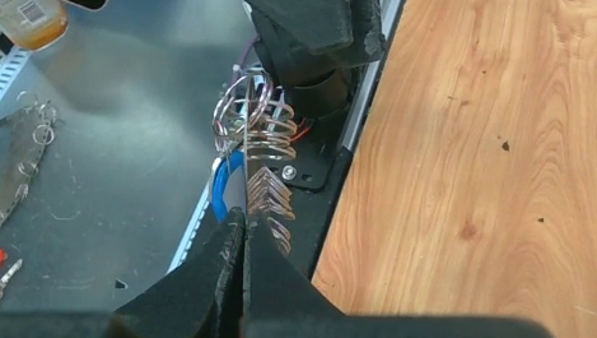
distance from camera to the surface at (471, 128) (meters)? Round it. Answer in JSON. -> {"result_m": 0.52}
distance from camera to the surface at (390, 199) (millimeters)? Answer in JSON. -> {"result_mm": 499}
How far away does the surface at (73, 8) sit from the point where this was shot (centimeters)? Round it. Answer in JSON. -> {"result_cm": 74}
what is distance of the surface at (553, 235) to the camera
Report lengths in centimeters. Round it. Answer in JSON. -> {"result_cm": 45}
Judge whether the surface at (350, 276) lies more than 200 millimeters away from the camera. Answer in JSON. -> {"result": true}
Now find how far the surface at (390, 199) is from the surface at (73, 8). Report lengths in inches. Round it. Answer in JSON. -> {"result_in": 21}
